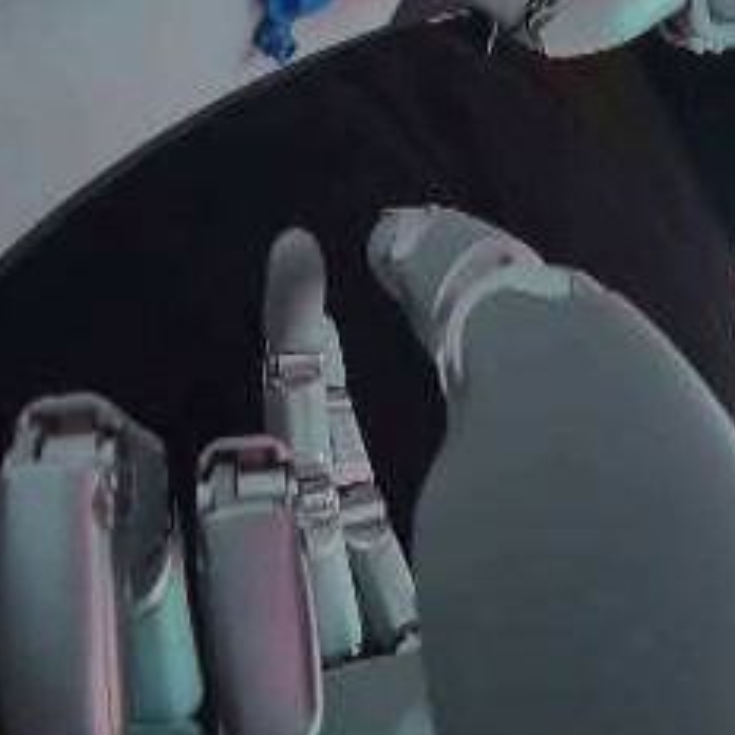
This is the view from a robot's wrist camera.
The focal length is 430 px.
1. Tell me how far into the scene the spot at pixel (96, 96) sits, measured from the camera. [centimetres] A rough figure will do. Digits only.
16
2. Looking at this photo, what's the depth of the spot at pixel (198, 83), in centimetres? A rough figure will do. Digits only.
22
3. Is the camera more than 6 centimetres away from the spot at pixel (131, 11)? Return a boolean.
True
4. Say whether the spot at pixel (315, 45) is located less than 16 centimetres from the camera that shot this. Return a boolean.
False
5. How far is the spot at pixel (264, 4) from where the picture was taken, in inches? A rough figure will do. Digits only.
8
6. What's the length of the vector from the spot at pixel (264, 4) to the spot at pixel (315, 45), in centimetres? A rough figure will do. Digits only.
11
